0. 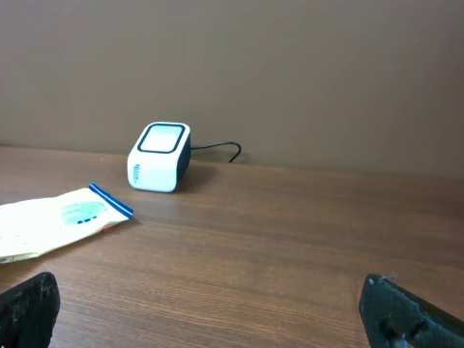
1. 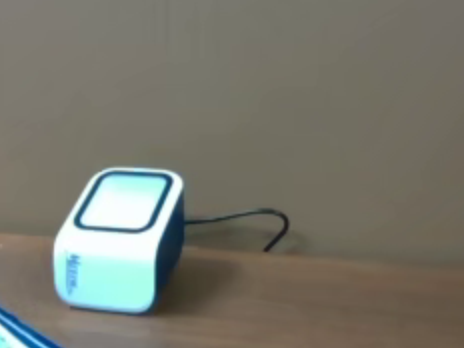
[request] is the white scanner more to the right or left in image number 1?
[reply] left
